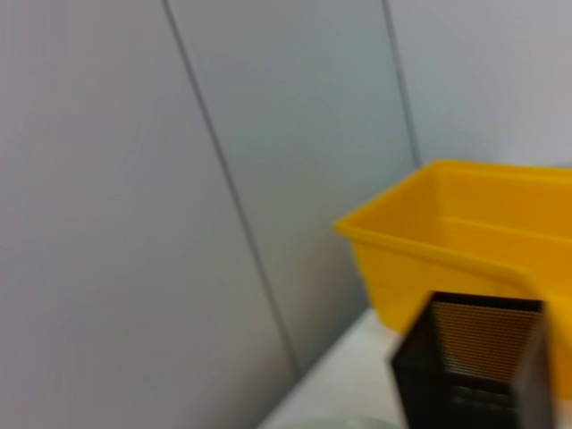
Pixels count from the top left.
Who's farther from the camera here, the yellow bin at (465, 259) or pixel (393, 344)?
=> That would be pixel (393, 344).
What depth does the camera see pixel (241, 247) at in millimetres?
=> 469 millimeters or so.
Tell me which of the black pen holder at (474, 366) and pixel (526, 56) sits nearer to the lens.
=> The black pen holder at (474, 366) is closest.
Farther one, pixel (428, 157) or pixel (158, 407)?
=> That would be pixel (428, 157).
